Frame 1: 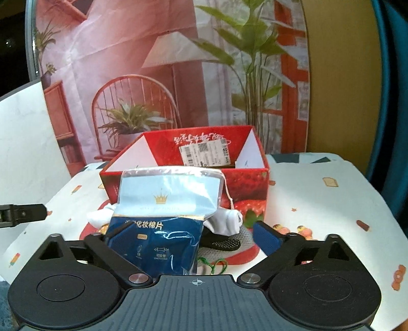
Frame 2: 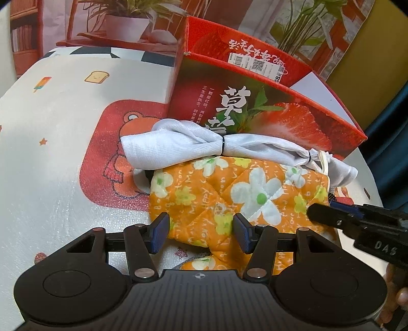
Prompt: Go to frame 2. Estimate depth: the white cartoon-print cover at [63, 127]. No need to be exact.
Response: approximately 19 centimeters

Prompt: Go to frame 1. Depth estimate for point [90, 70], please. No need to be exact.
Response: approximately 65 centimeters

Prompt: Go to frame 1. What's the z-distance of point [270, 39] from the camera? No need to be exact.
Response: approximately 50 centimeters

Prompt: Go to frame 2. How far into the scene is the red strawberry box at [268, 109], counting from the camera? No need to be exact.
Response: approximately 18 centimeters

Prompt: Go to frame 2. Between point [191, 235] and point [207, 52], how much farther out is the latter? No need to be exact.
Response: approximately 18 centimeters

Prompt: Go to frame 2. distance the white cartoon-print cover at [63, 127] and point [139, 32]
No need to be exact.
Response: approximately 44 centimeters

